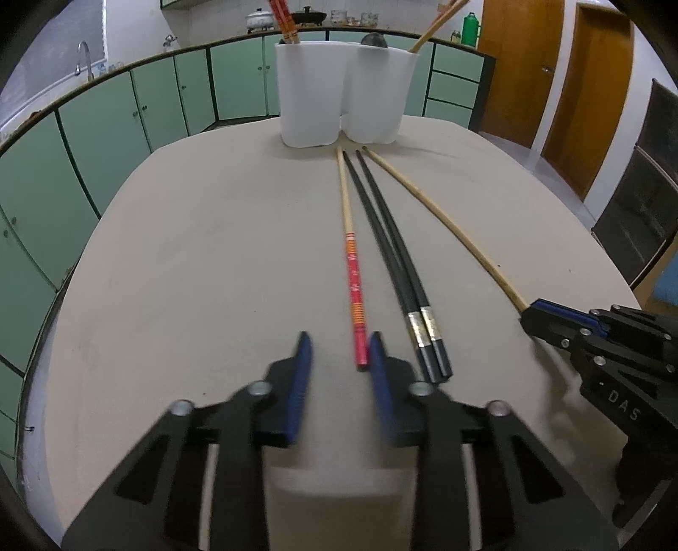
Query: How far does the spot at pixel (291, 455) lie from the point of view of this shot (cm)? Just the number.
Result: 9.1
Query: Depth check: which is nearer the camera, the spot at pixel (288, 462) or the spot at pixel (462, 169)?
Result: spot at pixel (288, 462)
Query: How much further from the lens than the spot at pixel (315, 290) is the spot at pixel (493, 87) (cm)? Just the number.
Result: 150.5
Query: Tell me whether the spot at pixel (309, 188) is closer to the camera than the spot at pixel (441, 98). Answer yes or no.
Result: yes
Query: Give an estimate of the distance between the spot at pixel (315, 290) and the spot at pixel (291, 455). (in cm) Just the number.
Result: 8.8
